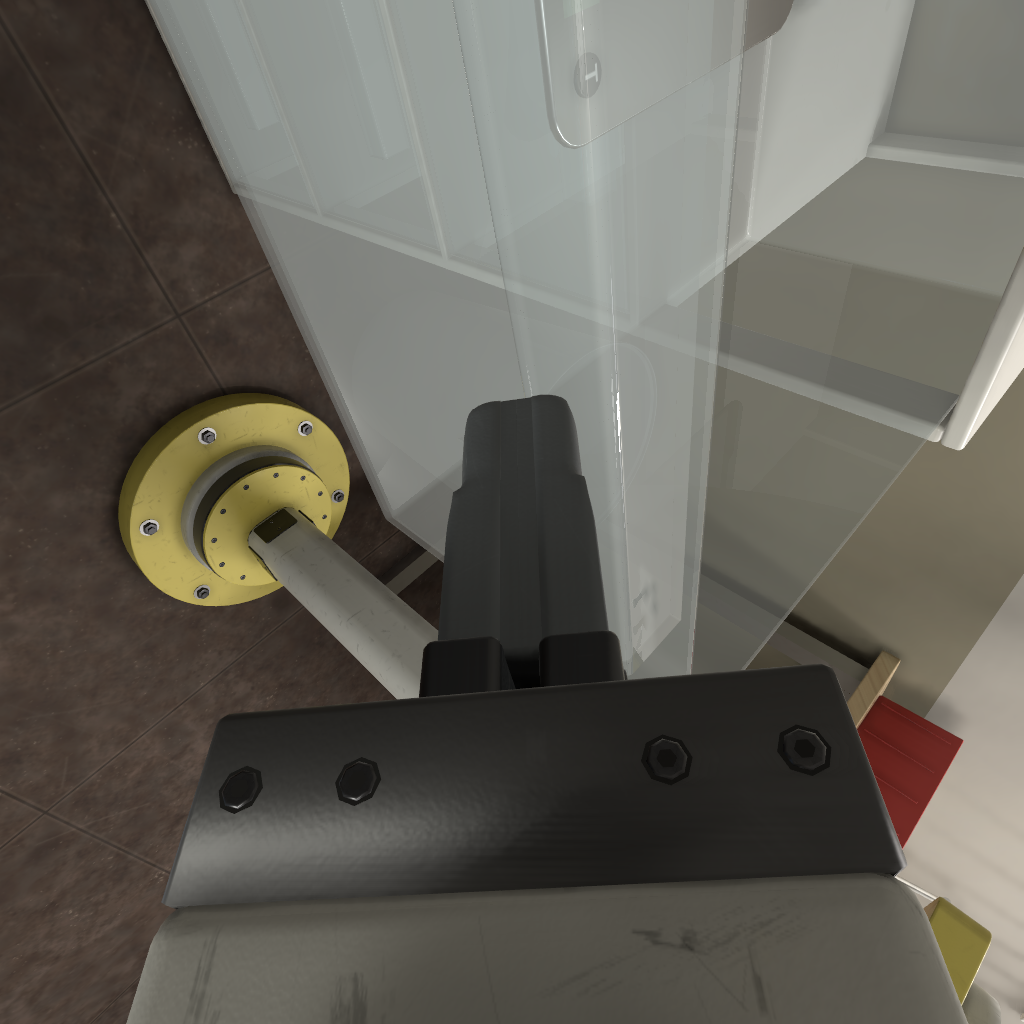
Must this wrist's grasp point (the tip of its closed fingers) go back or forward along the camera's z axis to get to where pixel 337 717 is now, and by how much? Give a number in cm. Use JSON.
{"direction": "back", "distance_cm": 5.7}

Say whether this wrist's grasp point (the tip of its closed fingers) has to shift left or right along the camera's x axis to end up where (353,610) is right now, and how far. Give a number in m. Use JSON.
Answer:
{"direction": "left", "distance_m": 0.207}

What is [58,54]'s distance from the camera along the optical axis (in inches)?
26.59

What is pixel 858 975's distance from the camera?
0.162 ft

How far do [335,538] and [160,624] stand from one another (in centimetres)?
33.1

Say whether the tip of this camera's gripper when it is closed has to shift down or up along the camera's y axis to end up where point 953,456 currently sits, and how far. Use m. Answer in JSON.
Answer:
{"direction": "up", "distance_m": 0.051}

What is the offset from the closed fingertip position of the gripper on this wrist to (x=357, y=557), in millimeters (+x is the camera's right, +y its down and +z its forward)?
(-318, 109, 1191)

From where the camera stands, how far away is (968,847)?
1257 millimetres

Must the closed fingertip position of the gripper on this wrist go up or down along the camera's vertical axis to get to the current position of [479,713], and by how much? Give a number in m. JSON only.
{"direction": "down", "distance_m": 0.038}

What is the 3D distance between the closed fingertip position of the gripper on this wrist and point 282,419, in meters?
0.95

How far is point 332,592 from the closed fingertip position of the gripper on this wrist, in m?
0.78

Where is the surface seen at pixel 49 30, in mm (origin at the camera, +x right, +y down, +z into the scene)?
(-474, -493, 663)

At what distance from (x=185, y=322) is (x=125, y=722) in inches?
27.08

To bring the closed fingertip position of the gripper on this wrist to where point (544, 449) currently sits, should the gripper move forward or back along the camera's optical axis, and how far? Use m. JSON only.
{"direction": "back", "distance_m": 0.018}

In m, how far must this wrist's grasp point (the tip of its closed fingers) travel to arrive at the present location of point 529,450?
0.02

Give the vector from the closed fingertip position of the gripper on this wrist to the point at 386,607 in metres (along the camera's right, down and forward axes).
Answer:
(-0.163, 0.139, 0.702)

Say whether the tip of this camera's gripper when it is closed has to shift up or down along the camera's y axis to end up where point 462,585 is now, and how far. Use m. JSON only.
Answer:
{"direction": "down", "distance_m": 0.027}

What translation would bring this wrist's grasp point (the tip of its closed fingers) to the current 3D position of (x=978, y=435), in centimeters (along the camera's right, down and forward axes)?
(53.8, -7.2, 62.0)

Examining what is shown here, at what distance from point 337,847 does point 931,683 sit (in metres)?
1.24

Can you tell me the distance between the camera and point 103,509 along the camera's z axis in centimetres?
91.6
